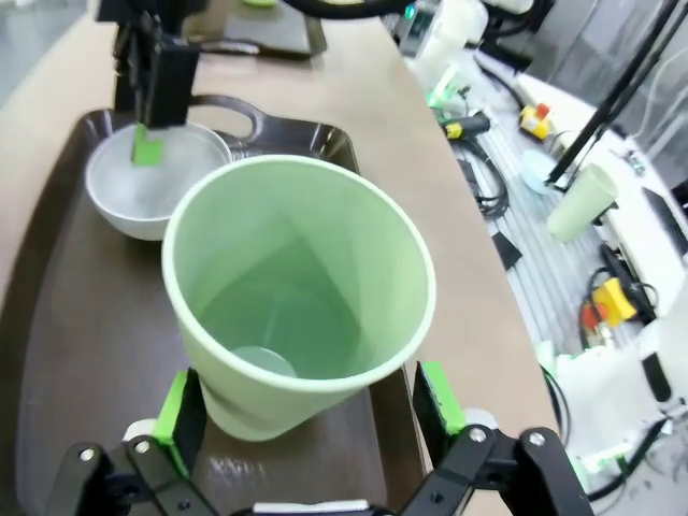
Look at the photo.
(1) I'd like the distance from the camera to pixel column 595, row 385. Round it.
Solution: I'd say 39cm.
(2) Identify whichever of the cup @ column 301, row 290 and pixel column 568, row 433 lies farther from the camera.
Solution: That's pixel column 568, row 433.
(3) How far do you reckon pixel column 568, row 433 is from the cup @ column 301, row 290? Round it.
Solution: The distance is about 42cm.
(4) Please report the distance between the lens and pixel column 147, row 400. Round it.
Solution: About 22cm from the camera.
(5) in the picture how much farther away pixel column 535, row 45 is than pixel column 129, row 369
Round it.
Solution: That's about 287cm.
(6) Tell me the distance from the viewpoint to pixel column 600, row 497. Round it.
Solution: Depth: 39cm.
